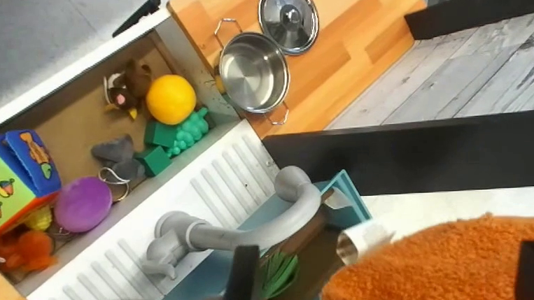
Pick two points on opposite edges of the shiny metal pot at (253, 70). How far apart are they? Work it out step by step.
True size ≈ 8.5 cm
Edges: (219, 75), (288, 68)
Size in pixels = √((288 − 219)² + (75 − 68)²) = 69 px
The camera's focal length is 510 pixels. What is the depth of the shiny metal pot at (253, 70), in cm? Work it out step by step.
Distance = focal length × true size ÷ size in pixels = 510 × 8.5 ÷ 69 = 62.8 cm
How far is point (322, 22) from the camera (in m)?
0.699
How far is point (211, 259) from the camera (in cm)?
54.5
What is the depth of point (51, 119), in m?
0.584
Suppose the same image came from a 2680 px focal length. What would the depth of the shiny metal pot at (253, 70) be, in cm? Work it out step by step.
Distance = focal length × true size ÷ size in pixels = 2680 × 8.5 ÷ 69 = 330.1 cm
